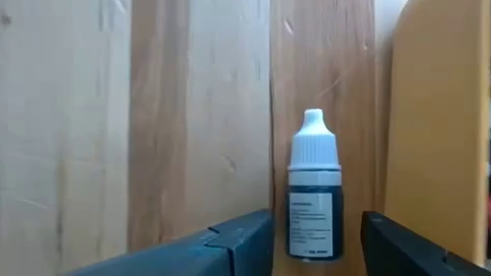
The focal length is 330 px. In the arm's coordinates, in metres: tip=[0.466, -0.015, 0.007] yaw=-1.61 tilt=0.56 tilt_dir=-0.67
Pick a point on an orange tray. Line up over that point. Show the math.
Orange tray: at (437, 135)
Where the gripper would land: (322, 224)
Offset right in the picture ≈ 0.024 m
Offset up in the picture ≈ 0.027 m
Picture right, in the arm's axes = (cos(yaw), sin(yaw)) = (cos(-1.61), sin(-1.61)) = (-0.039, -0.999)
Picture up, in the arm's axes = (-sin(yaw), cos(yaw)) = (0.999, -0.039)
Move = offset right × picture right + offset up × picture up = 0.024 × (-0.039, -0.999) + 0.027 × (0.999, -0.039) = (0.026, -0.025) m
Target = tip + move = (0.466, -0.015) + (0.026, -0.025) = (0.492, -0.040) m
Distance to move = √(0.026² + (-0.025)²) = 0.036 m
Lined up to begin with (within 0.02 m)? 0.036 ≥ 0.02, so no
